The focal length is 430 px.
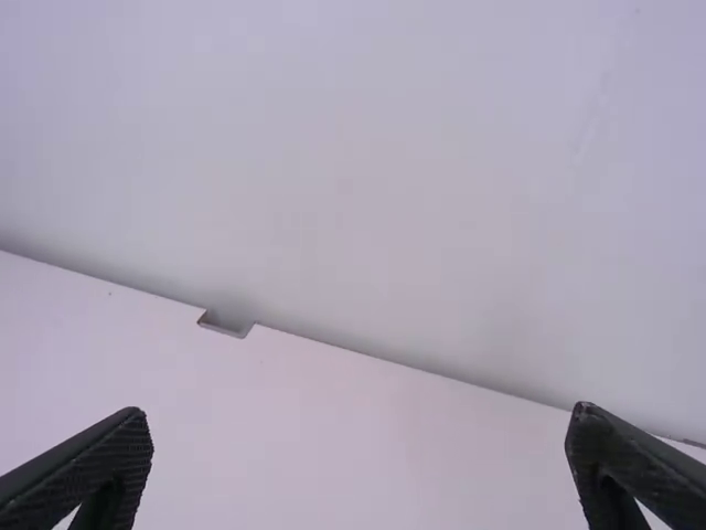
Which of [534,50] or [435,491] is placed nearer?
[534,50]

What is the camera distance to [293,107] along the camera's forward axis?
1.393ft

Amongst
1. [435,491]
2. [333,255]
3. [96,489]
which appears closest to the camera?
[96,489]

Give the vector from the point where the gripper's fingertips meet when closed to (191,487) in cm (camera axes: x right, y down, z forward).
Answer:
(-13.8, 14.9, 26.8)

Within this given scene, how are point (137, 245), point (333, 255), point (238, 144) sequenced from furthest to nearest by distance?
point (137, 245)
point (333, 255)
point (238, 144)

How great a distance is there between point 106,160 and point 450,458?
504mm

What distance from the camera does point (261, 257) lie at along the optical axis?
1.708 feet

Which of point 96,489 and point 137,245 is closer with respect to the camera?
point 96,489

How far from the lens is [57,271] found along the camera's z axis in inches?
22.39

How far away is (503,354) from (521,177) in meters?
0.213

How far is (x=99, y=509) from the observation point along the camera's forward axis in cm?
8.2

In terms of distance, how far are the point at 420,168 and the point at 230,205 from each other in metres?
0.221

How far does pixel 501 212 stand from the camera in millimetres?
427

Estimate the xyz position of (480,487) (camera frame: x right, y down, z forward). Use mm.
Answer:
(118, 203, 402)

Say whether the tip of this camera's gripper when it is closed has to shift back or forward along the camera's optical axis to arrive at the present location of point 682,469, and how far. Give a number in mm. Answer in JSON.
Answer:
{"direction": "back", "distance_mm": 31}

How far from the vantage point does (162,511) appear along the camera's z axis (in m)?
0.344

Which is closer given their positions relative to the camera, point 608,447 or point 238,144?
point 608,447

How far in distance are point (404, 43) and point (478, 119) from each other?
0.307ft

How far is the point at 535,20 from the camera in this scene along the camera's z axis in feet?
1.141

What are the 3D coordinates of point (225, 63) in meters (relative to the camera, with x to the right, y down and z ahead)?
(-0.126, -0.202, 0.420)

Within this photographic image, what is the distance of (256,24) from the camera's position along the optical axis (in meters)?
0.397

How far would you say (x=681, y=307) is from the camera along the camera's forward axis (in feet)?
1.412

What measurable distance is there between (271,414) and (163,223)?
0.270m

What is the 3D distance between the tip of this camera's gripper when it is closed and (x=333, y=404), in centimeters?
37.9

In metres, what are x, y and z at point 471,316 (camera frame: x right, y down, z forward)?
(0.133, 0.052, 0.493)

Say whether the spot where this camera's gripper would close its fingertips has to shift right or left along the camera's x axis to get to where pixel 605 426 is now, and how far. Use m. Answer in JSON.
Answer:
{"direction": "right", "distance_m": 0.046}

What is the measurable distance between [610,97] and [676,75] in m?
0.047
